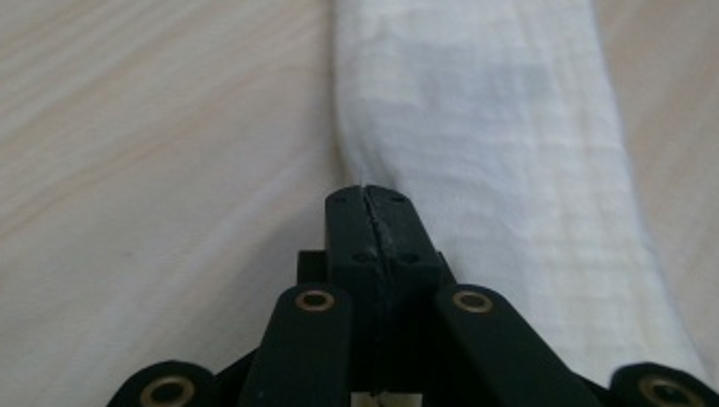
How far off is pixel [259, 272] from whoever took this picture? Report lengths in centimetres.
11.5
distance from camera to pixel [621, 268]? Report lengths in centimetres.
10.5
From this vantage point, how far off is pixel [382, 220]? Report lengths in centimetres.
8.9
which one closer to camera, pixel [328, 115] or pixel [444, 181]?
pixel [444, 181]
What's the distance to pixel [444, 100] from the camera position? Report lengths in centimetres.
12.5
